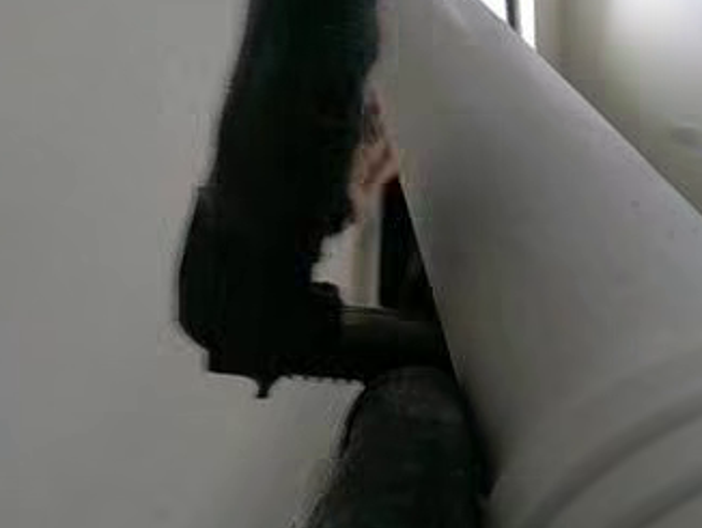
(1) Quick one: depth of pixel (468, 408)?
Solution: 7.9 centimeters or so.
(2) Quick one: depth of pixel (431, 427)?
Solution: 7.0 centimeters or so.
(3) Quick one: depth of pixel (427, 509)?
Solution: 6.6 centimeters or so.
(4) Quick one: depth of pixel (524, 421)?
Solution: 7.1 centimeters or so.
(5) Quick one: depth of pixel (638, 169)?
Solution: 9.6 centimeters or so.
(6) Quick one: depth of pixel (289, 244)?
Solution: 9.0 centimeters or so.
